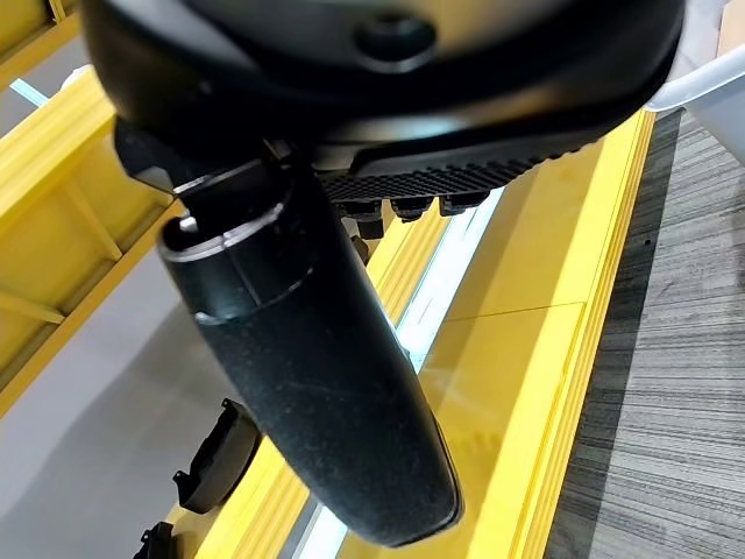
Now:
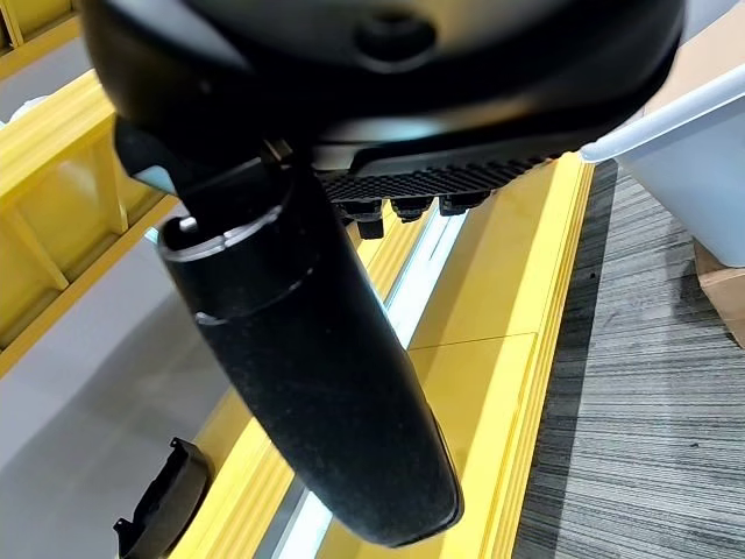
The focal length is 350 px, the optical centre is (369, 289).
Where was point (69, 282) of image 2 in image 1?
[122, 253]
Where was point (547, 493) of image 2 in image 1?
[590, 465]
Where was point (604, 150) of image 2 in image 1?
[674, 95]
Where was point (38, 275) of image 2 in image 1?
[95, 245]
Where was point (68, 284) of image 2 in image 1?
[121, 255]
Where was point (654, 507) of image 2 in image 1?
[706, 483]
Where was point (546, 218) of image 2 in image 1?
[598, 180]
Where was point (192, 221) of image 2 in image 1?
on the gripper
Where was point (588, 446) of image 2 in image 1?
[636, 420]
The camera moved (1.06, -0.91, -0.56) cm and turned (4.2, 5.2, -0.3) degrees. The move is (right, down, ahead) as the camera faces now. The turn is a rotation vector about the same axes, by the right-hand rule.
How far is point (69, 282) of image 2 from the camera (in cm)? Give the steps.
Same point in image 1: (122, 253)
Lens distortion: small
With the camera's turn undone = (122, 253) rotated by (-4.2, -5.2, 0.3) degrees = (73, 276)
Shift in y = 276 - 282 = -6 px, too small to triangulate
Depth ~ 48.3 cm
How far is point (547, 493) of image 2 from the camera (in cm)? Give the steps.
Same point in image 1: (590, 465)
Lens distortion: small
With the camera's turn undone = (590, 465) rotated by (-4.2, -5.2, 0.3) degrees = (555, 489)
Shift in x = 555 - 547 = 8 px, too small to triangulate
Depth ~ 68.2 cm
